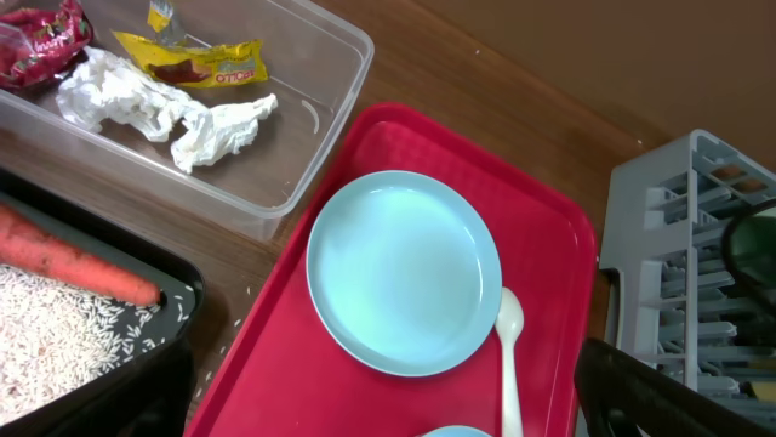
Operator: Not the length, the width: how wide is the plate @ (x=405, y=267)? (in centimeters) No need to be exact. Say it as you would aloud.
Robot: eighteen centimetres
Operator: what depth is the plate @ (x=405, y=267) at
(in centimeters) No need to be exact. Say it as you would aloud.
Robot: thirty-seven centimetres
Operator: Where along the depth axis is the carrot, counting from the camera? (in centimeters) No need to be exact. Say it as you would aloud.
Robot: twenty-six centimetres
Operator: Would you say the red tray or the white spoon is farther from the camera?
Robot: the white spoon
